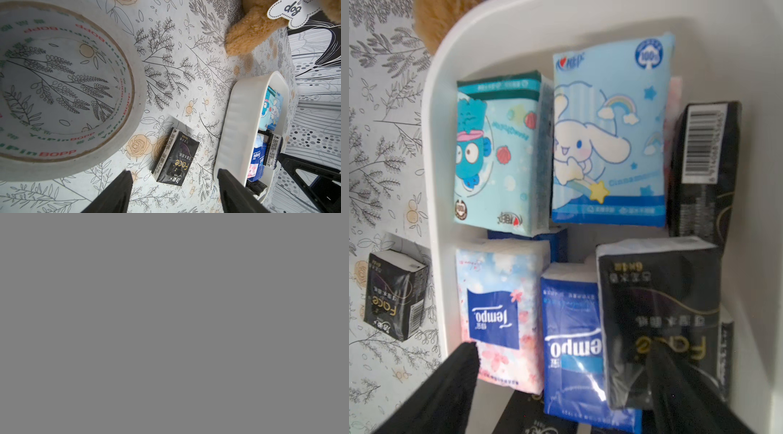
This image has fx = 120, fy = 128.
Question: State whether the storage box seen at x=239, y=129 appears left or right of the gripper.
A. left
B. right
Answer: B

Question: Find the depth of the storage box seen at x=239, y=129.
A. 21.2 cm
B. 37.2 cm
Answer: A

